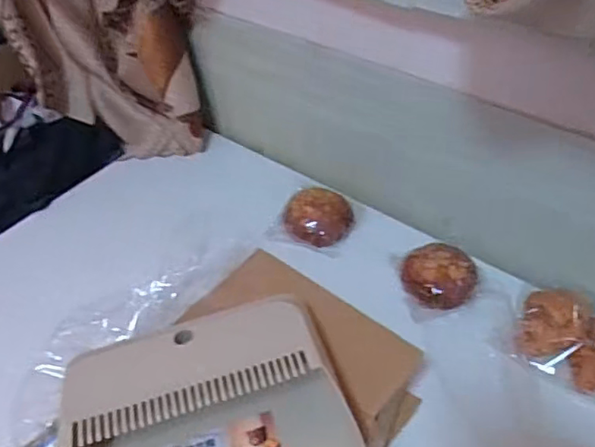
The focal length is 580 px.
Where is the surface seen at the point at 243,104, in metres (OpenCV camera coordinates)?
(-0.098, -0.215, 1.055)

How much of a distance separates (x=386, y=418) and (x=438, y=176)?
366 mm

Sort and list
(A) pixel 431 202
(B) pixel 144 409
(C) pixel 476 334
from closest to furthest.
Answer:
(B) pixel 144 409 < (C) pixel 476 334 < (A) pixel 431 202

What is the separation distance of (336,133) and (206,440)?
549mm

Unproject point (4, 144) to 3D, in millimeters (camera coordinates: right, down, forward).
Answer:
(-532, -144, 1070)

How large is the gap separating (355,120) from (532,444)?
0.522 metres

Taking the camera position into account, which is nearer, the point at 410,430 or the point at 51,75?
the point at 410,430

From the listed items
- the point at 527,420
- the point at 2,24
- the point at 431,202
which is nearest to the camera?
the point at 527,420

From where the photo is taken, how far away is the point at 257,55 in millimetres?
954

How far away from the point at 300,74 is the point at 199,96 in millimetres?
204

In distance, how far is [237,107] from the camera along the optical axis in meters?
1.065

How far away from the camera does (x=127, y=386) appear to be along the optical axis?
0.554 m

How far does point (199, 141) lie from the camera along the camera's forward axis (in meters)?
1.072

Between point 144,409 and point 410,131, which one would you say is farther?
point 410,131

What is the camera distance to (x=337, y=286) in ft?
2.664

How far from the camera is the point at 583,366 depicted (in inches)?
26.96

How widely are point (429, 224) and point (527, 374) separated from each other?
287mm

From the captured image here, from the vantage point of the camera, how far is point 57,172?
1099 millimetres

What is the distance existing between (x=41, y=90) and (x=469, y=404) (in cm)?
89.7

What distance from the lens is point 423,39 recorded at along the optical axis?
71.2cm

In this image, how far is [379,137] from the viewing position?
0.899m

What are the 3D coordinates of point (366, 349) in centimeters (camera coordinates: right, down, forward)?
(7.8, 14.0, 64.7)

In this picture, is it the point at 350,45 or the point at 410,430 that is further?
the point at 350,45
